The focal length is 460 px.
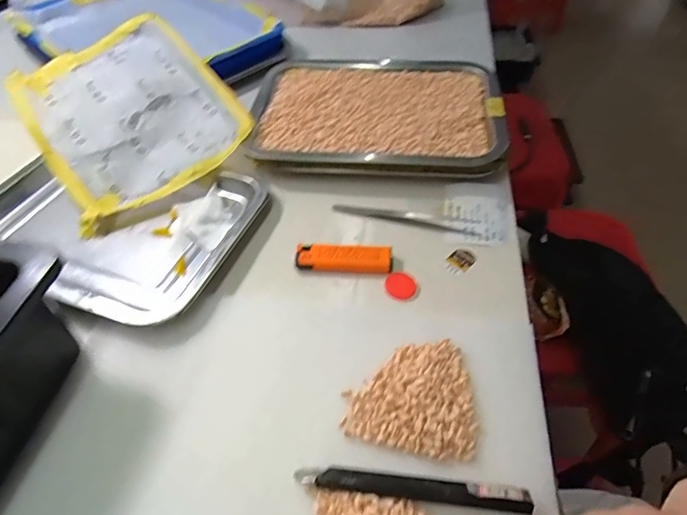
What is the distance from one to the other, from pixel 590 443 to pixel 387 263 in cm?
41.0

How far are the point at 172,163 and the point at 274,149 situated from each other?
0.336ft

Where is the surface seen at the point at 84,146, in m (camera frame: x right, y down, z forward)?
(-0.259, -0.111, 0.464)

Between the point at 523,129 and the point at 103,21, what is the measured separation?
77.8cm

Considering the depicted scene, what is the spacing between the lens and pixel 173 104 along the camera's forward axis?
19.67 inches

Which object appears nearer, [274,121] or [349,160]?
[349,160]

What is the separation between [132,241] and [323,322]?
0.19 m

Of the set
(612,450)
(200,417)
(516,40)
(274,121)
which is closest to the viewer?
(200,417)

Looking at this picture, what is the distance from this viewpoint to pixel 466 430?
0.29 m

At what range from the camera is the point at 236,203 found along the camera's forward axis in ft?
1.46

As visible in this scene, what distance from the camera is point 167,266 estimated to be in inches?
15.63

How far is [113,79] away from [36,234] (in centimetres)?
20.3

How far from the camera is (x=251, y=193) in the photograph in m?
0.45

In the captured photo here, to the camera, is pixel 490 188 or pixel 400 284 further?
pixel 490 188

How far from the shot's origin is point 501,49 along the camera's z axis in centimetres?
169.4

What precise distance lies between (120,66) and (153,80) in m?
0.05

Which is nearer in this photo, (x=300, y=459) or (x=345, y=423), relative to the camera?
(x=345, y=423)

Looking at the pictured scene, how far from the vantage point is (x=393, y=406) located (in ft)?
0.98

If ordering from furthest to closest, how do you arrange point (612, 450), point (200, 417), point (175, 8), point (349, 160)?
point (175, 8) → point (612, 450) → point (349, 160) → point (200, 417)

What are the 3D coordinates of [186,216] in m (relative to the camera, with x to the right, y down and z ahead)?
(-0.146, -0.038, 0.432)

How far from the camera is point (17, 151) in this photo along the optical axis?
0.53 metres

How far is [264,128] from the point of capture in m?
0.48

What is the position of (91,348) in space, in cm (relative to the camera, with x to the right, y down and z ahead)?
(-18.3, 6.6, 33.8)
